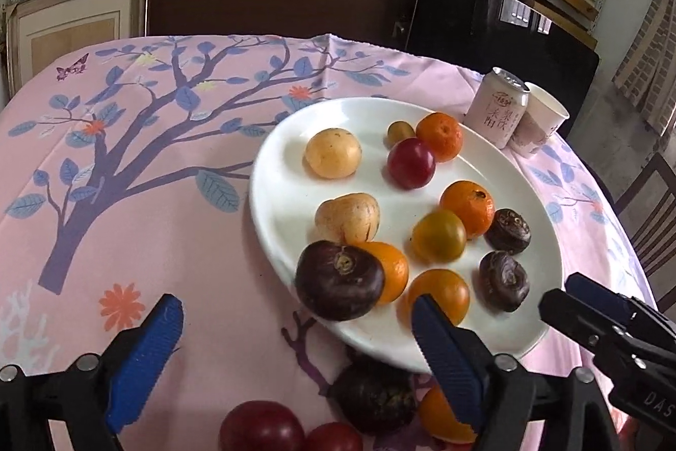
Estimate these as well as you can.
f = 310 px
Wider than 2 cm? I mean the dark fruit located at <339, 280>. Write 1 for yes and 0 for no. 1
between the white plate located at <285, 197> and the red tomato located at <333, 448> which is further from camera white plate
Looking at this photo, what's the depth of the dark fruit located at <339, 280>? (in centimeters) 13.3
